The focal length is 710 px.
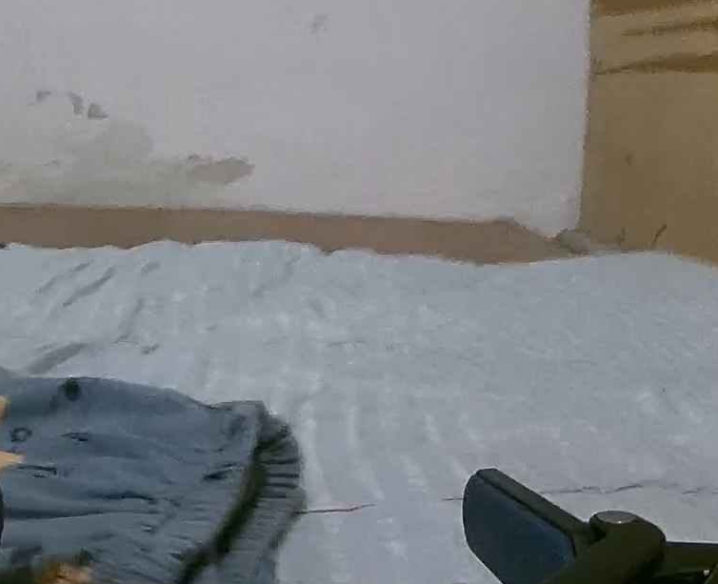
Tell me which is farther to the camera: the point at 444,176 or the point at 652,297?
the point at 444,176

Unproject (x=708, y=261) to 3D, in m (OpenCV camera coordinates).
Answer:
(0.569, -0.050, 1.051)

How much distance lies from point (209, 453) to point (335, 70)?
4.453 ft

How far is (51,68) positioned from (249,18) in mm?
447

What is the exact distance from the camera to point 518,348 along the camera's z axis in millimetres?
471

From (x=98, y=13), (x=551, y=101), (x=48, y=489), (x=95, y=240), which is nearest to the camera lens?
(x=48, y=489)

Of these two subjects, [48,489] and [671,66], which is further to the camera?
[671,66]

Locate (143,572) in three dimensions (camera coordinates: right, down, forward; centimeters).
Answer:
(-5.2, 7.1, 16.3)

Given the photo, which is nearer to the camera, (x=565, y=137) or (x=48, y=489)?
(x=48, y=489)

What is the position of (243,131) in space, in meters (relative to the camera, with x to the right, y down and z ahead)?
(-0.240, -0.342, 1.477)

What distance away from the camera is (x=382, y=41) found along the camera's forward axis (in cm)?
146.3

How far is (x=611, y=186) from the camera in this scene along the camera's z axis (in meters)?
1.42

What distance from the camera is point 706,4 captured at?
3.330 feet

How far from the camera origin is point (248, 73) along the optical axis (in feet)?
4.75

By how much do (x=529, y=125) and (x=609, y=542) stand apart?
1.54 meters

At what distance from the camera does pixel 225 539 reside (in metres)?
0.19

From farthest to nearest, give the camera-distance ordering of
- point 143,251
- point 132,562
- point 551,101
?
point 551,101
point 143,251
point 132,562

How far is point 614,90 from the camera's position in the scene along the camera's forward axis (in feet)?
4.52

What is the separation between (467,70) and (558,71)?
218mm

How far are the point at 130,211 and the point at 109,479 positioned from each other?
1246 millimetres

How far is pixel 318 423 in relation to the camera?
0.33 metres

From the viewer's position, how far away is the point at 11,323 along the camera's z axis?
0.45 metres

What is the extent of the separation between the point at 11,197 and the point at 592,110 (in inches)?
51.86
